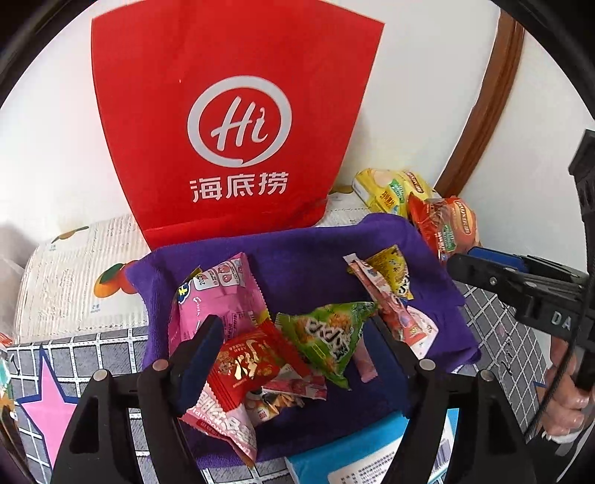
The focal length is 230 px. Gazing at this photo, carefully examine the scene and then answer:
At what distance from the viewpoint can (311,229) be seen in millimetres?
262

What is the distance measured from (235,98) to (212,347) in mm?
162

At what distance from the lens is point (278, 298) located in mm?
236

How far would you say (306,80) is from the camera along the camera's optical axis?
0.449 feet

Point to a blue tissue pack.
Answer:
[364, 454]

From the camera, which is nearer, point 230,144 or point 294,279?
point 230,144

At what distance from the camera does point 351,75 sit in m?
0.14

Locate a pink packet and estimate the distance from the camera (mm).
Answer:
(223, 294), 165 mm

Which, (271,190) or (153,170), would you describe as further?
(271,190)

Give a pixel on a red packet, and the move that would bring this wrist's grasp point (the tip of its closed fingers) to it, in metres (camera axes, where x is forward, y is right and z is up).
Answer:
(249, 365), offset (-0.001, -0.027, -0.032)

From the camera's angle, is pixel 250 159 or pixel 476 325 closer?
pixel 250 159

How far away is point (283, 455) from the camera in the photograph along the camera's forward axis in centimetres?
12.2

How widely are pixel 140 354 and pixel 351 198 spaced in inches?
15.03

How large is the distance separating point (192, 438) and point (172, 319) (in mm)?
95

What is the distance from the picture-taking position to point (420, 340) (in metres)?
0.21

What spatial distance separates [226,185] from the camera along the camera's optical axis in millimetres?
200

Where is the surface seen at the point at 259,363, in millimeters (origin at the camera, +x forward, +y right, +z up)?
(133, -21, -67)

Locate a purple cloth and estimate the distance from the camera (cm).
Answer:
(316, 253), 26.8 cm

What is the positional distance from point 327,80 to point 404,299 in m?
0.25

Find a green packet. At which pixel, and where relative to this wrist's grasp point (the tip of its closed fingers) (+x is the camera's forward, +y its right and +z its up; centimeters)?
(327, 335), offset (2.9, 2.6, -2.2)

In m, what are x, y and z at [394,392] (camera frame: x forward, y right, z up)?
(0.070, 0.038, -0.051)

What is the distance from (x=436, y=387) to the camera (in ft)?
0.18
